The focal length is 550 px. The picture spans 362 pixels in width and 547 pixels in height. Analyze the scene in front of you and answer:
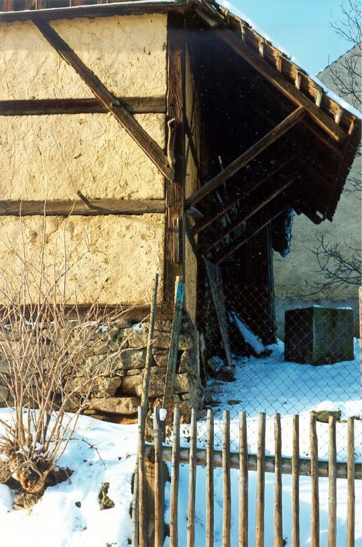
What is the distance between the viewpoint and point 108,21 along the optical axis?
6559 millimetres

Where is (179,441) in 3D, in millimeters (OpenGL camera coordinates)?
(-12, -1169, -3854)

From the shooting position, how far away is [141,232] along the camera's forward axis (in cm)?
627

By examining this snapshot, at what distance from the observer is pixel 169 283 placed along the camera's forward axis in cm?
613

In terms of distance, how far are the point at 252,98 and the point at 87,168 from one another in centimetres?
267

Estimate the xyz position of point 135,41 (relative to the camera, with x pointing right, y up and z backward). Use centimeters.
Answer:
(-54, 272, -650)

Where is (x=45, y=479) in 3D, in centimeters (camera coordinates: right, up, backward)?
(-109, -166, -446)

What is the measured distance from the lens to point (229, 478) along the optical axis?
146 inches

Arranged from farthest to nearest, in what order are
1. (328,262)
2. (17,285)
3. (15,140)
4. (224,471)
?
(328,262) → (15,140) → (17,285) → (224,471)

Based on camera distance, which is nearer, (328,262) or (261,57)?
(261,57)

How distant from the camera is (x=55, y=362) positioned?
4.86 meters

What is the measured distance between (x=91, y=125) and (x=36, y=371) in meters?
3.01

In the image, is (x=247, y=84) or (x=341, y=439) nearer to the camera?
(x=341, y=439)

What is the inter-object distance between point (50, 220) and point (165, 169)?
1.47 metres

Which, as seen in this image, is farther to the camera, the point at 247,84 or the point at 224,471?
the point at 247,84

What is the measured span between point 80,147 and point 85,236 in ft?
3.50

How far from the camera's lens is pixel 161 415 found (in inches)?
157

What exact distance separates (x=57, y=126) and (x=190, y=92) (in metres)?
1.85

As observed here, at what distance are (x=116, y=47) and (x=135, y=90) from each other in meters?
0.60

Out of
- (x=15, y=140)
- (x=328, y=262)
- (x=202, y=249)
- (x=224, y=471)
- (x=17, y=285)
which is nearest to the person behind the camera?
(x=224, y=471)

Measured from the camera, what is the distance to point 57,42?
654cm

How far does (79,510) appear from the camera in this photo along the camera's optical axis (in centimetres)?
425

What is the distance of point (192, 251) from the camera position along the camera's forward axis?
7.50 metres
